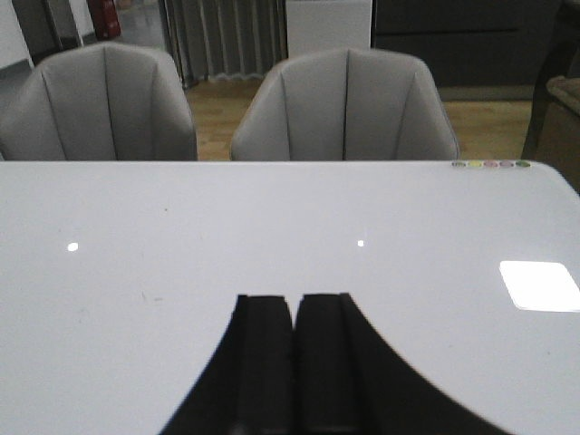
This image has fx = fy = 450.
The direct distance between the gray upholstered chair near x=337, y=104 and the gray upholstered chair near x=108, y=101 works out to 60.1 cm.
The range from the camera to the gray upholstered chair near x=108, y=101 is 116.6 cm.
